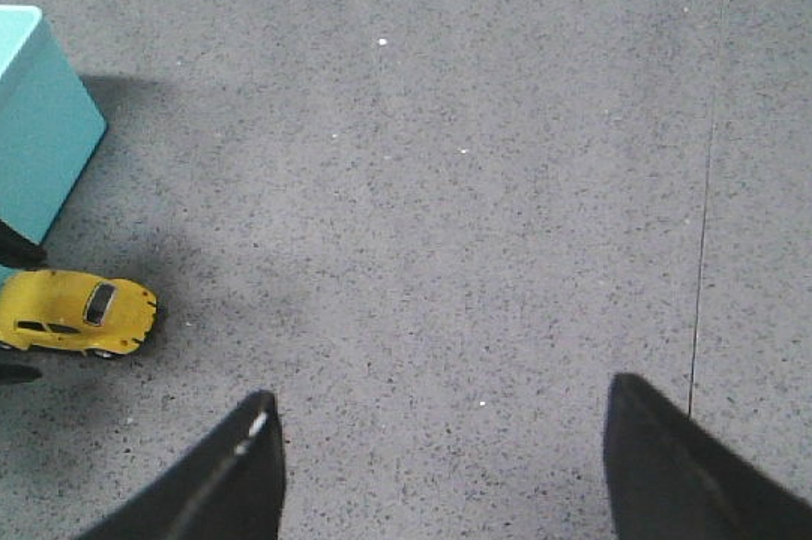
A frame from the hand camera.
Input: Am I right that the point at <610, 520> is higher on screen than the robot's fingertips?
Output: No.
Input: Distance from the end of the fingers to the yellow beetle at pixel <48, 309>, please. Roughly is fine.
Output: Around 15 inches.
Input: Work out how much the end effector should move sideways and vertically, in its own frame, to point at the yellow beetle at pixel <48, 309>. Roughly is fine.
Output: Left: 9 inches, down: 5 inches.
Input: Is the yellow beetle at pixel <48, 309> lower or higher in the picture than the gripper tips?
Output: Higher.
